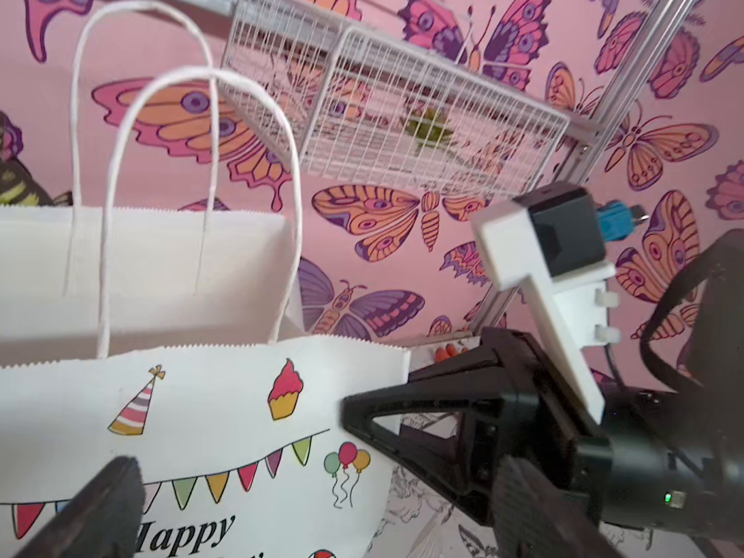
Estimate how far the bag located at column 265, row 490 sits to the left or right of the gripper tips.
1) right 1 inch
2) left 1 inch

2) left 1 inch

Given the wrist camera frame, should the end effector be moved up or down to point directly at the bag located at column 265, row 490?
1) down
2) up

1) down

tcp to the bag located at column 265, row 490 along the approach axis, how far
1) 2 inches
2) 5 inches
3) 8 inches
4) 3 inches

4) 3 inches

